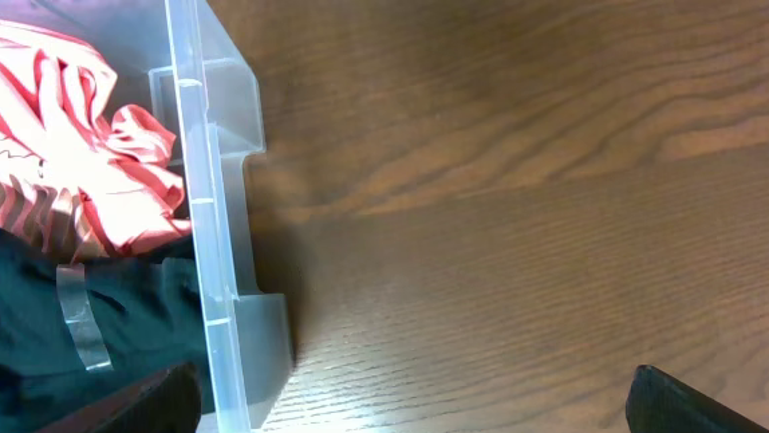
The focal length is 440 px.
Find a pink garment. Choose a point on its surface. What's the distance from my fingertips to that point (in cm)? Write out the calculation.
Where the fingertips would meet: at (411, 399), depth ≈ 9.5 cm
Pink garment: at (82, 176), depth ≈ 25.4 cm
Ahead = object depth - fingertip depth = 25.4 - 9.5 = 15.9 cm
Right of the fingertips ≈ -19.5 cm
Down from the fingertips ≈ -7.2 cm
Distance = sqrt(ahead^2 + right^2 + down^2) = sqrt(15.9^2 + (-19.5)^2 + (-7.2)^2) = 26.2 cm
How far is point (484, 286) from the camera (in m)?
0.31
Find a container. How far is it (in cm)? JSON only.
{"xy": [194, 93], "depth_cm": 18.8}
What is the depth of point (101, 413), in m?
0.07
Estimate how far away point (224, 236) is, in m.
0.19
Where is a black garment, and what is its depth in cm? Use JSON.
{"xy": [141, 288], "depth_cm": 23.4}
